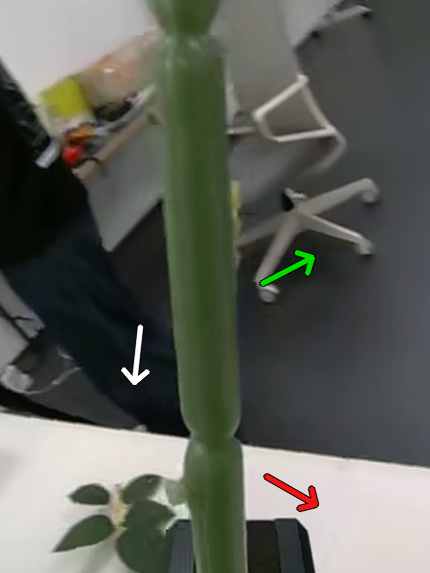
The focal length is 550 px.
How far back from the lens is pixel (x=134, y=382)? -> I'd estimate 132 cm.
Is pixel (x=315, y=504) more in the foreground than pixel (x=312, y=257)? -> Yes
